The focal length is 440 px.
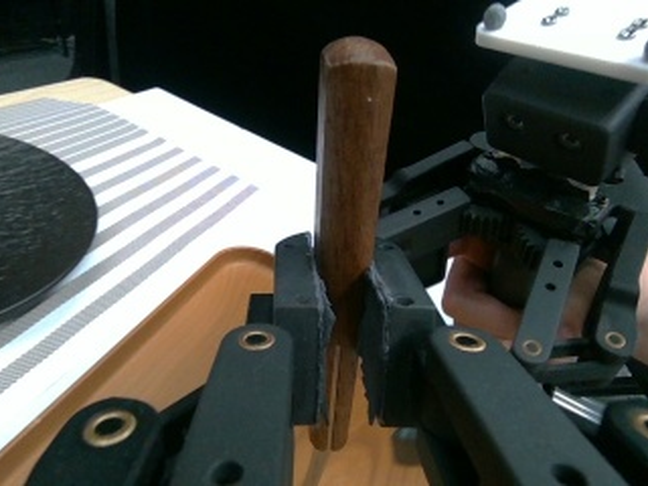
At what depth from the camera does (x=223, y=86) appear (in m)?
1.031

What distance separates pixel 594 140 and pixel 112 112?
1.512 feet

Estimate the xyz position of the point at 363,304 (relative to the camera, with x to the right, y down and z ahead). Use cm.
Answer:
(0.8, 1.3, 9.3)

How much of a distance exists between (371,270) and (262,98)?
961 millimetres

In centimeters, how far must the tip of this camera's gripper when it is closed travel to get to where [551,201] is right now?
9.7

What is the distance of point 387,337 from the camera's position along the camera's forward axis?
0.077 metres

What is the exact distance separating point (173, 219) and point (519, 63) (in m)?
0.280

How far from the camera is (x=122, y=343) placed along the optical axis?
23.9 cm

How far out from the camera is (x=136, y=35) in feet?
3.769

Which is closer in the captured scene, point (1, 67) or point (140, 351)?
point (140, 351)

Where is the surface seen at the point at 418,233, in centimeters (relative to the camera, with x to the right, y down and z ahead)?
(3.6, -0.4, 17.4)

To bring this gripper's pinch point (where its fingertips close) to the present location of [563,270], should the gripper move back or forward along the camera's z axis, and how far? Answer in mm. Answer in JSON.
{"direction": "forward", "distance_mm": 34}

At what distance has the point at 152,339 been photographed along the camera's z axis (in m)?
0.258

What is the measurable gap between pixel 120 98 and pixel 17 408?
39.0cm

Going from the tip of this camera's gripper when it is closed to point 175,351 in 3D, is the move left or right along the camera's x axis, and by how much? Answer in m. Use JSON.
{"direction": "left", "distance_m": 0.091}

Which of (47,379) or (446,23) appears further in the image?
(446,23)

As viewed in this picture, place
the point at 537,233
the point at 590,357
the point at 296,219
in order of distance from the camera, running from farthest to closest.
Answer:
the point at 296,219
the point at 537,233
the point at 590,357

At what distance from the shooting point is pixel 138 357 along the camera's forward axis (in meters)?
0.245

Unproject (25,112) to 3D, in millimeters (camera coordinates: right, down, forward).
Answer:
(-300, -131, 419)

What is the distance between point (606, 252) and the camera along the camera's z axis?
166 mm

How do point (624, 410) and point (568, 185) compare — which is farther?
point (568, 185)

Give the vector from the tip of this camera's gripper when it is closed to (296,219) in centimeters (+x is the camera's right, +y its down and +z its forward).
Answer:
(-2.9, -2.9, 30.1)

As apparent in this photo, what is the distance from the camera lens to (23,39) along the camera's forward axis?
2134mm

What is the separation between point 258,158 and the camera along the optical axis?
480 mm

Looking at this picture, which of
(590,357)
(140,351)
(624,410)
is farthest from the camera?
(140,351)

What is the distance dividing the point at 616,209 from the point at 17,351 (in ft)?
0.945

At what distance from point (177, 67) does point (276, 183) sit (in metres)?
0.824
